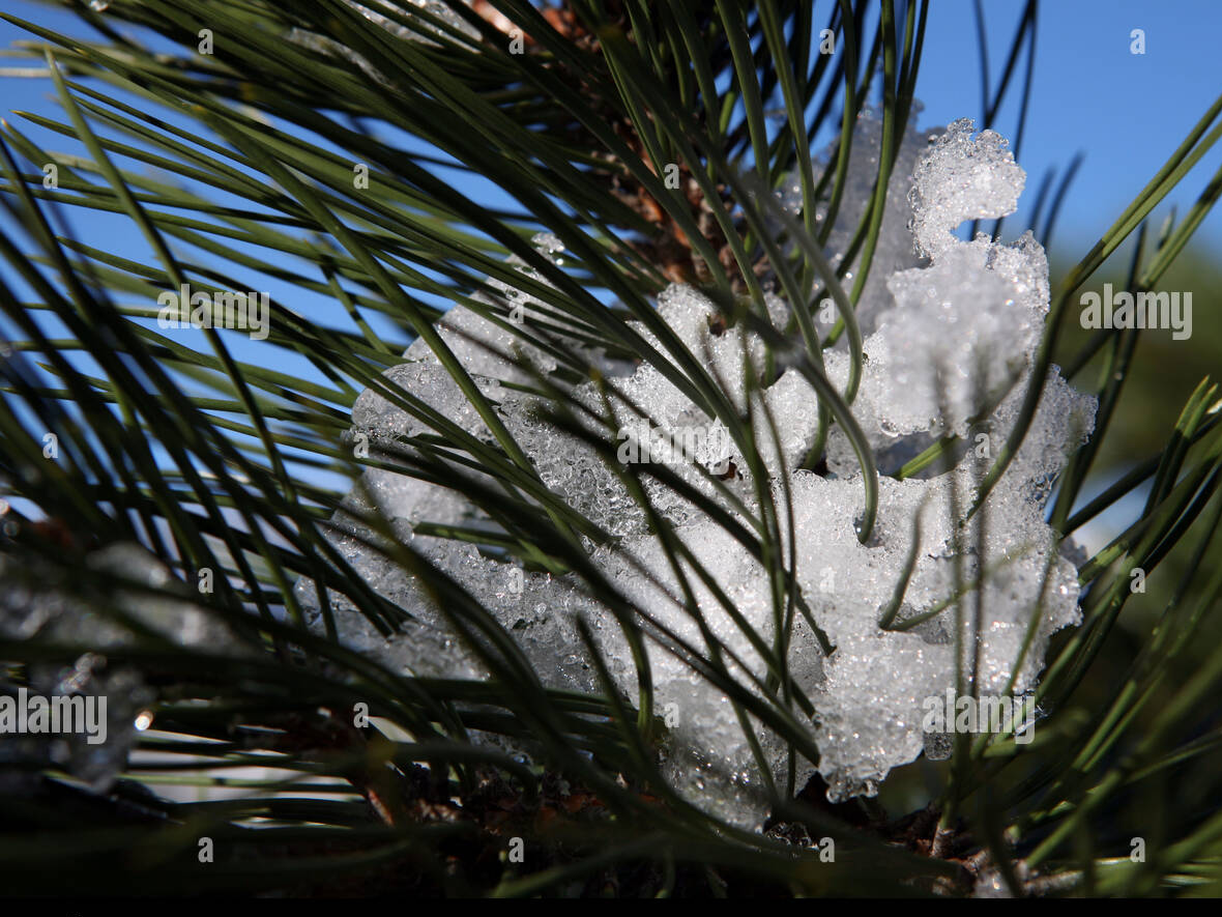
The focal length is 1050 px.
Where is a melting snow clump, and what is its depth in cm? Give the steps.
Position in the image: (843, 582)
Edges: (315, 620), (1090, 399)
Apparent span = sqrt((1090 - 315)^2 + (620 - 399)^2) = 806 px
True span: about 9.0 cm
Distance from the camera = focal length * true span / apparent span = 1050 * 9.0 / 806 = 11.7 cm
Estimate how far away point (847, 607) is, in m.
0.113
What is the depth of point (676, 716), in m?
0.108
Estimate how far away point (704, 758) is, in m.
0.106
